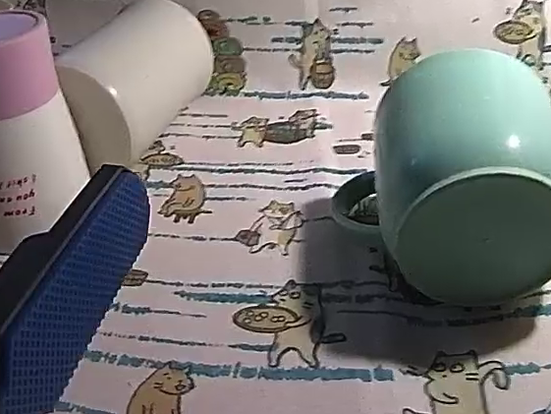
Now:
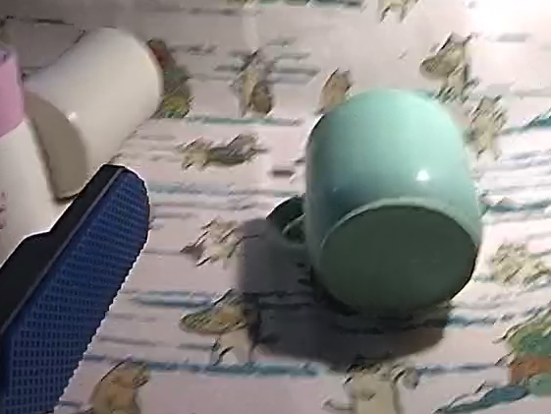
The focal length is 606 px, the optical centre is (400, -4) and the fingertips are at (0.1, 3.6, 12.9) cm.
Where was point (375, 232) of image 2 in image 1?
[461, 208]
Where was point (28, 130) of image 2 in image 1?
[62, 106]
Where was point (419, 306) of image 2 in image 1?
[510, 293]
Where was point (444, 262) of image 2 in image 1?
[540, 239]
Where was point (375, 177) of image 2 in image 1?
[459, 144]
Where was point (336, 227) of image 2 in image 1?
[416, 204]
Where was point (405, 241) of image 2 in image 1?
[495, 217]
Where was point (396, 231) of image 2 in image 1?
[485, 205]
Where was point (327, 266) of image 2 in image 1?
[404, 250]
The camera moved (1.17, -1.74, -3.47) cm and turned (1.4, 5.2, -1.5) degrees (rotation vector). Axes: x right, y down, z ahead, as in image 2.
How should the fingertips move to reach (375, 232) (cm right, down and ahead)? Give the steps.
Same point in image 1: (461, 208)
Lens distortion: too large to triangulate
Depth by eye ~ 24.4 cm
Right of the camera ~ -1.1 cm
Down from the camera ~ 10.1 cm
From the fingertips = (right, down, depth) - fingertips = (-1.1, 10.1, 24.4) - (0.1, 3.6, 12.9) = (-1.2, 6.5, 11.5) cm
Would closing now pinch that exact spot? no
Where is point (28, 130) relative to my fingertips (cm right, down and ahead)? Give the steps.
Same point in image 1: (62, 106)
Lens distortion: too large to triangulate
Depth by eye ~ 28.0 cm
Right of the camera ~ -20.4 cm
Down from the camera ~ 7.3 cm
From the fingertips = (right, down, depth) - fingertips = (-20.4, 7.3, 28.0) - (0.1, 3.6, 12.9) = (-20.5, 3.7, 15.1) cm
Would closing now pinch that exact spot? no
